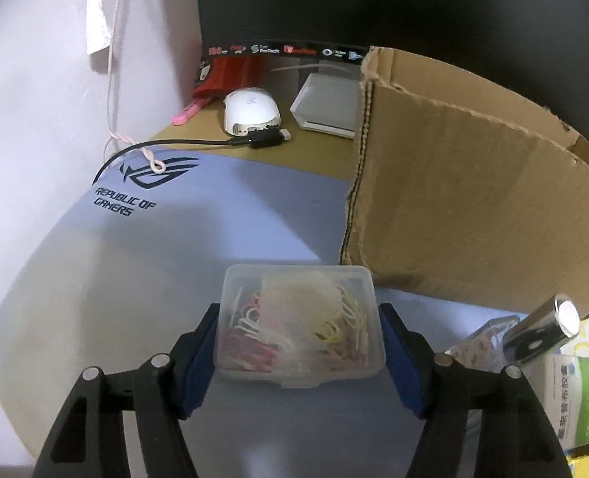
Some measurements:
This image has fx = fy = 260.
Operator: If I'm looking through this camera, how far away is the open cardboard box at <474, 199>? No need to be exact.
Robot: around 8 cm
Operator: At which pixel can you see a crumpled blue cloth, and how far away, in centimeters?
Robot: not in view
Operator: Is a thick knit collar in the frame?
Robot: no
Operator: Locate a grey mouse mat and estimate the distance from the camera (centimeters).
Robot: <178, 234>, 17 cm
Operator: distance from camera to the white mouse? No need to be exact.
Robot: around 25 cm
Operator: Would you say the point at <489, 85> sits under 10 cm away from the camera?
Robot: no
